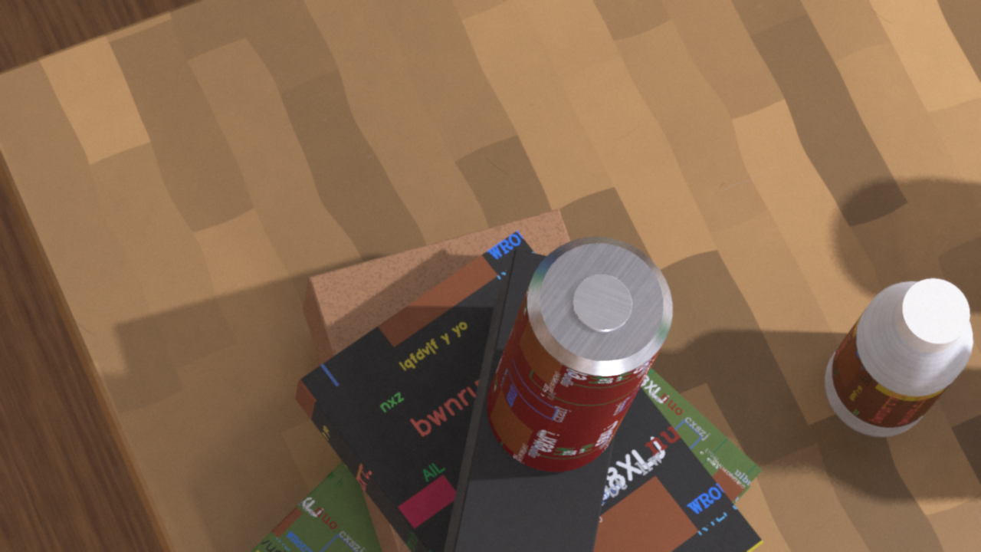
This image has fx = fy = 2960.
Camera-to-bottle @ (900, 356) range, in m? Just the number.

1.31

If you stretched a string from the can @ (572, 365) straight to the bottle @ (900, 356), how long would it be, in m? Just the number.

0.29

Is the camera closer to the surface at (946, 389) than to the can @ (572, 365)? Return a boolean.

False

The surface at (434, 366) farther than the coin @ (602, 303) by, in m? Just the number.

0.21

